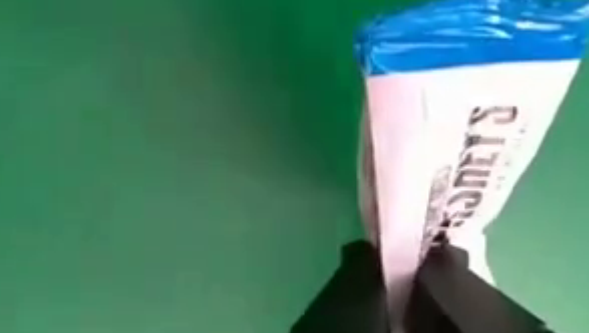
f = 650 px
How distant is the point at [301, 279] from the point at [567, 13]?
A: 366 mm
B: 82 mm
C: 173 mm
B
Farther one, the point at [385, 205] or the point at [301, 279]?
A: the point at [301, 279]
B: the point at [385, 205]
A
What's the range from the camera to the point at [117, 251]?
A: 131 mm
B: 63 mm
A
